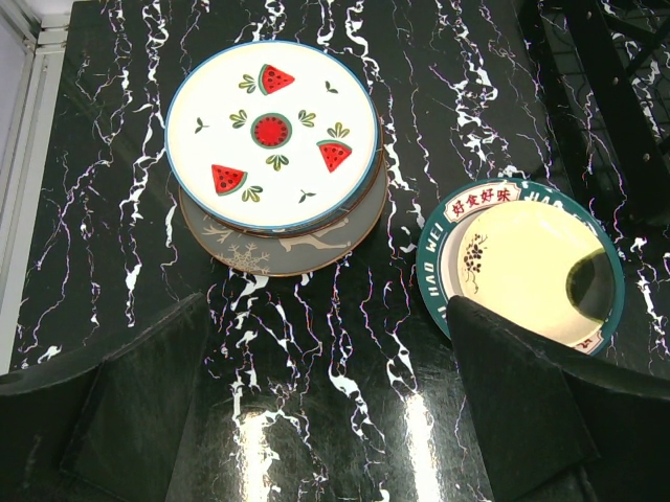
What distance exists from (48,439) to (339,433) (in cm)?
33.2

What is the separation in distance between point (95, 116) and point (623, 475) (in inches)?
22.57

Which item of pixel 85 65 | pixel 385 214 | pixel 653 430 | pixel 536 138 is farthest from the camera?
pixel 85 65

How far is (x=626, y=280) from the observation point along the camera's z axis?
41.4 cm

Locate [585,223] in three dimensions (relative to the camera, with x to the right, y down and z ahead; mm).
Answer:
(254, -32, 412)

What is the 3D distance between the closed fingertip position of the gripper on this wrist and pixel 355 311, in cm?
25.7

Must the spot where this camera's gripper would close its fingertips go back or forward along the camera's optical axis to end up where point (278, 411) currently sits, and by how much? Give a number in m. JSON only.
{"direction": "forward", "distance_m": 0.223}

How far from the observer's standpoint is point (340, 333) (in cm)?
39.6

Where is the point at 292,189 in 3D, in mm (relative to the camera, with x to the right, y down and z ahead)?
(-42, -63, 394)

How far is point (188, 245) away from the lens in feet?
1.401

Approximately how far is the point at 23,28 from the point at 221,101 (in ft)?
1.198

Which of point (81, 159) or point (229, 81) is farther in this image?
point (81, 159)

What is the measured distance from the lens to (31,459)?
0.062 metres

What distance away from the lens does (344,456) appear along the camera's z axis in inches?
14.14

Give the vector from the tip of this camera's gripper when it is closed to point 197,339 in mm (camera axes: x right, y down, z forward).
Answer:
(-45, 9, -13)

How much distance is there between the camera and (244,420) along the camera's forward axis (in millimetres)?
369

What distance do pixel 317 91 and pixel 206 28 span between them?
0.227m

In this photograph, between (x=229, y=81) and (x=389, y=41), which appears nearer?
(x=229, y=81)

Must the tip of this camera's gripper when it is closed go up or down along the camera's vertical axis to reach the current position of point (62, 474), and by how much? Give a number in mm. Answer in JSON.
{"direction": "down", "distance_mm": 18}

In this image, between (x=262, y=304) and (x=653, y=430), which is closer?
(x=653, y=430)

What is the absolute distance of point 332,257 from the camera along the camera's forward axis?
0.395 meters

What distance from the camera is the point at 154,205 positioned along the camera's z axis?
0.443m

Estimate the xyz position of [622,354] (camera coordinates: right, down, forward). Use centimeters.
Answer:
(27.5, 9.6, 38.8)

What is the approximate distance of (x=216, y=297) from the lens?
0.408m

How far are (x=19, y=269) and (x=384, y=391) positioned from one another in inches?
15.52

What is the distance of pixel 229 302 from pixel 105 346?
0.316 m

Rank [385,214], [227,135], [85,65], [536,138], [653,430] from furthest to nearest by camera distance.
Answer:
[85,65] → [536,138] → [385,214] → [227,135] → [653,430]
